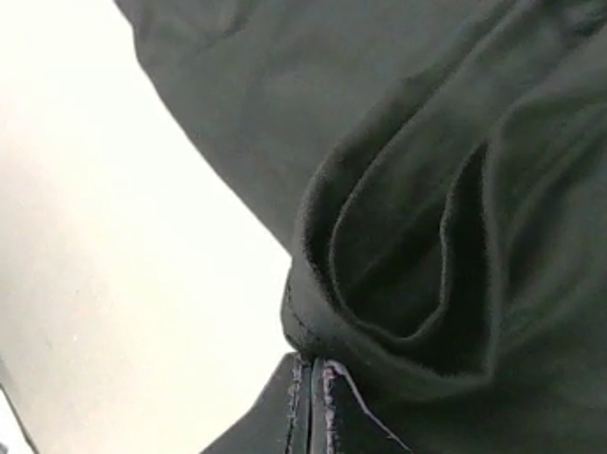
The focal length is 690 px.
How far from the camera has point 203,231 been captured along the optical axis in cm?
24.2

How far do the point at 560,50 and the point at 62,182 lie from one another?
0.214 metres

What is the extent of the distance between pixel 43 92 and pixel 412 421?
213mm

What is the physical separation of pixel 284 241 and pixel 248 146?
29 millimetres

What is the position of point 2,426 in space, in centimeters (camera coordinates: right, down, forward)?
(-15.2, 10.1, 34.0)

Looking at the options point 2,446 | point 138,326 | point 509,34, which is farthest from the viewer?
point 2,446

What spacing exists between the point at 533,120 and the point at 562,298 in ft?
0.128

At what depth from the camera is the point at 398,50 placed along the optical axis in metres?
0.170

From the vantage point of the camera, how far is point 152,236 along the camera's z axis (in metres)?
0.260

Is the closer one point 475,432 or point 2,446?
point 475,432

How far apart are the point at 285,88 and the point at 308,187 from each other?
0.119 ft

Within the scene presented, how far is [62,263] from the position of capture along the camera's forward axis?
11.84 inches

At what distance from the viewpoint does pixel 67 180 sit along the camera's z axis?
0.290m

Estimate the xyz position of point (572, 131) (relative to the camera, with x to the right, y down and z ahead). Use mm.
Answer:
(57, -20, 146)

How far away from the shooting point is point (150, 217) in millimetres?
260

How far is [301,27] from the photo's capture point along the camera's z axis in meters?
0.188

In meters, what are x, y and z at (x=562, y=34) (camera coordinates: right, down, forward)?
(0.054, -0.040, 0.146)

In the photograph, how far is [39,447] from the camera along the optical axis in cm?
33.6

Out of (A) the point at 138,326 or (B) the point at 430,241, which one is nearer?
(B) the point at 430,241

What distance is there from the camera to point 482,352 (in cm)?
15.6

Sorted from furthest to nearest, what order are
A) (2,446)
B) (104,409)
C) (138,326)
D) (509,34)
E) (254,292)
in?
(2,446), (104,409), (138,326), (254,292), (509,34)

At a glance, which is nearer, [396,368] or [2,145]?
[396,368]
